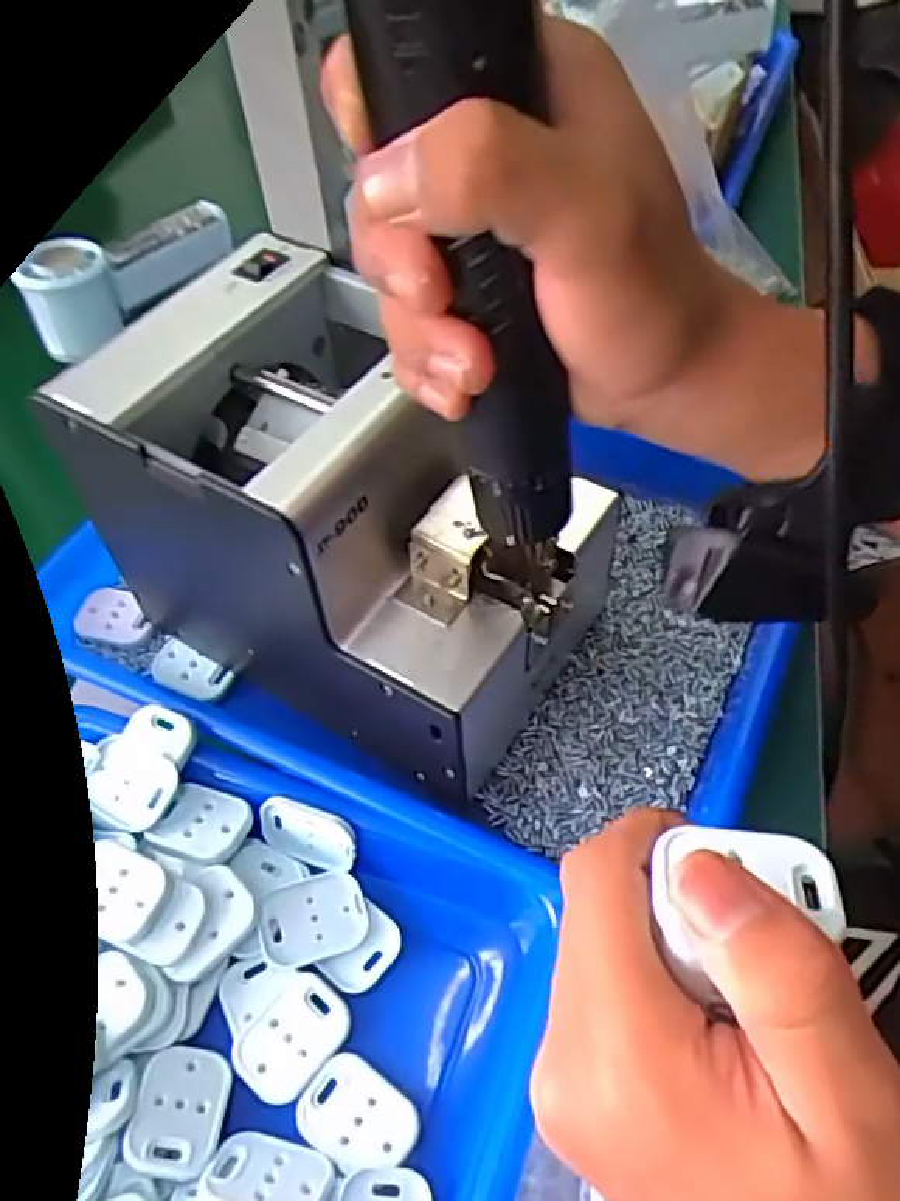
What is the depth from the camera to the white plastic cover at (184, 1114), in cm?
28.8
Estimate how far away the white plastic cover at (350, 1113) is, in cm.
29.1
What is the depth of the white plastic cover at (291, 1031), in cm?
30.5
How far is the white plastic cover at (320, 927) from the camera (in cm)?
32.5
